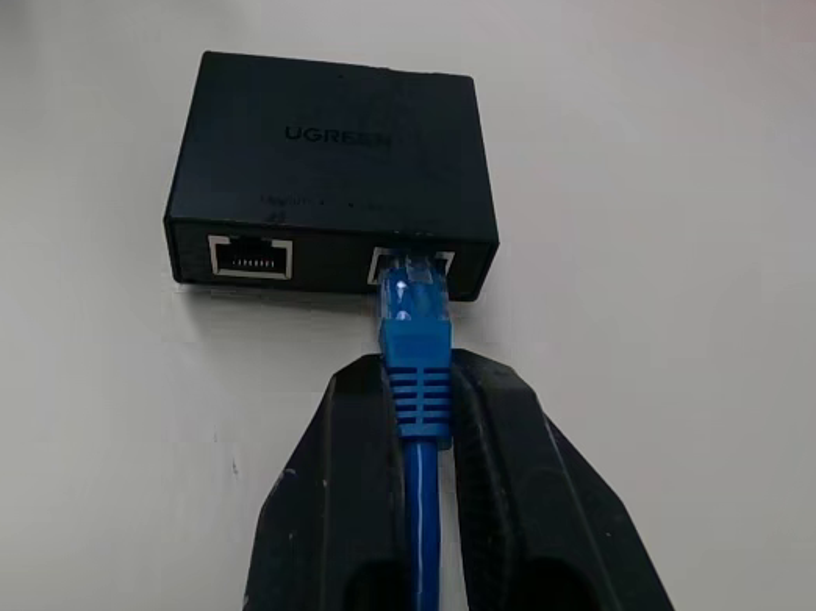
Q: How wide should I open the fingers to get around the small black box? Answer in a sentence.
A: The real width of the small black box is roughly 5.5 cm.
